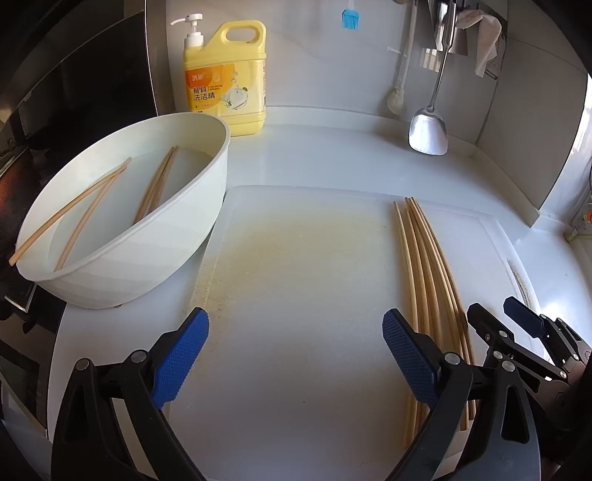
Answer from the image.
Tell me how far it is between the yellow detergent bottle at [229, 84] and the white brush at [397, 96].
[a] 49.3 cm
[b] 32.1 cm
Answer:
b
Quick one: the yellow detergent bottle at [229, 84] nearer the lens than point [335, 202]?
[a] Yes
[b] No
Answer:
b
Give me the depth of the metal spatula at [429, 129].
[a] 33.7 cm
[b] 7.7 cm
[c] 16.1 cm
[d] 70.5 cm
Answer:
a
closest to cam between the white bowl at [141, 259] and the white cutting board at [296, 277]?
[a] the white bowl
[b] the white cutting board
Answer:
a
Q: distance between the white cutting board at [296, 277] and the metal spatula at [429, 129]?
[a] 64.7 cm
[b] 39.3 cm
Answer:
b
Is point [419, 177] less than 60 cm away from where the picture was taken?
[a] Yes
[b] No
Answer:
a
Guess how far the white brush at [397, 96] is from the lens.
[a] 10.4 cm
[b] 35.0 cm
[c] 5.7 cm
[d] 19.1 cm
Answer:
b
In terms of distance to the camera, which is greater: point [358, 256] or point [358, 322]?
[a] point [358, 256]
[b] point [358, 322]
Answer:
a
